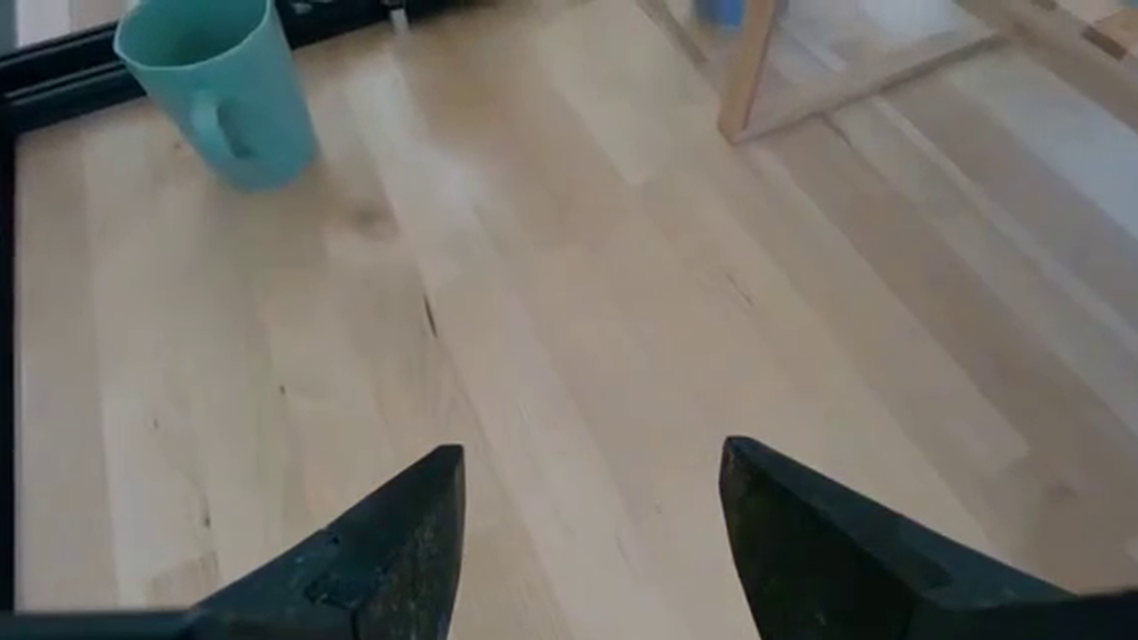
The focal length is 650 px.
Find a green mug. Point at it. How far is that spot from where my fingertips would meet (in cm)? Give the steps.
Where the fingertips would meet: pixel (597, 474), depth ≈ 10.9 cm
Green mug: pixel (179, 37), depth ≈ 39.5 cm
Forward = object depth − fingertip depth = 39.5 − 10.9 = 28.6 cm
Right of the fingertips ≈ -22.8 cm
Down from the fingertips ≈ -21.8 cm
Total distance = √(forward² + right² + down²) = √(28.6² + (-22.8)² + (-21.8)²) = 42.6 cm
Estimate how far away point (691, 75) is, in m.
0.453
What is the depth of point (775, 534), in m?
0.088
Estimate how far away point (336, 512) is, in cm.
31.5
